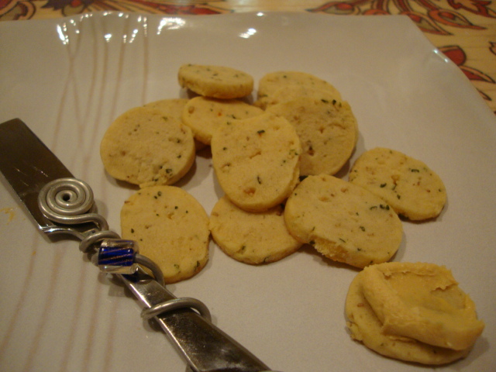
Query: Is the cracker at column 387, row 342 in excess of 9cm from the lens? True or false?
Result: true
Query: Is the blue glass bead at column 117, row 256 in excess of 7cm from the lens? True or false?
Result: true
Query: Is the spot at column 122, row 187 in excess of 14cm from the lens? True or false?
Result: true
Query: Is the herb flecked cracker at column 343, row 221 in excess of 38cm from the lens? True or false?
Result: false
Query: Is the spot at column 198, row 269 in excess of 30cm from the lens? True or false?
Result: false
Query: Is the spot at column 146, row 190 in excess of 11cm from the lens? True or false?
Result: true
